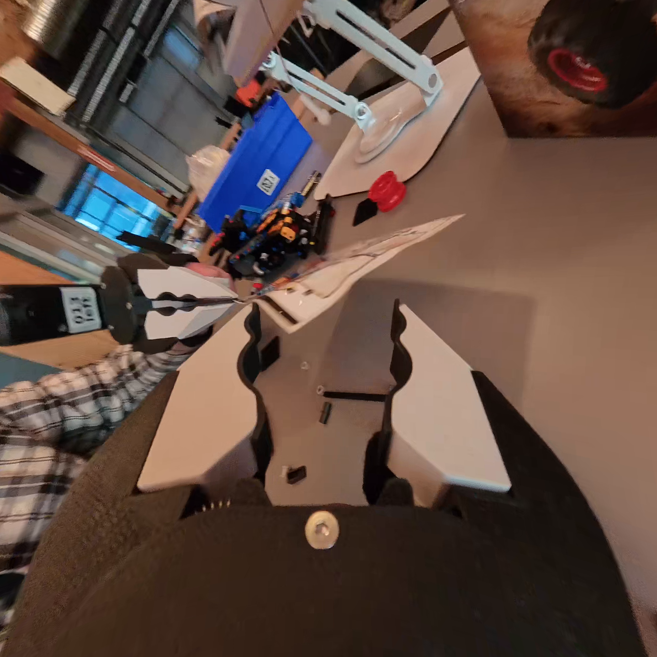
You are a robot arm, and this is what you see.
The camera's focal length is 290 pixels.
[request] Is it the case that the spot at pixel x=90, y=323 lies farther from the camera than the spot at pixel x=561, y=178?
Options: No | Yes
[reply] Yes
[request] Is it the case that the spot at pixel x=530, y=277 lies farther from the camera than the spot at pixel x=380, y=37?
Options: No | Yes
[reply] No
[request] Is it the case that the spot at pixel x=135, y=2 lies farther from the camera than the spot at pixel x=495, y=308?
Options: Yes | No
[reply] Yes
